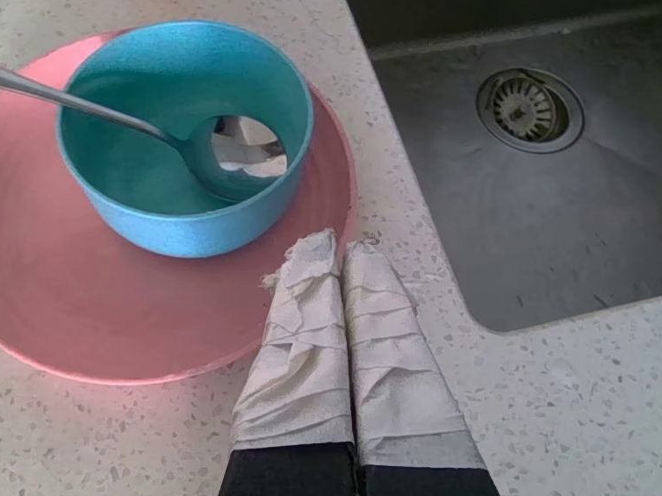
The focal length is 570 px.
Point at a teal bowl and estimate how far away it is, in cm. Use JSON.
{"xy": [179, 219], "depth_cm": 24.1}
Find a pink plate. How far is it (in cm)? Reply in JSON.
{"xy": [21, 290], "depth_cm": 26.4}
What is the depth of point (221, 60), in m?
0.292
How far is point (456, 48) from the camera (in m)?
0.668
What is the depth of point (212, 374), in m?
0.266
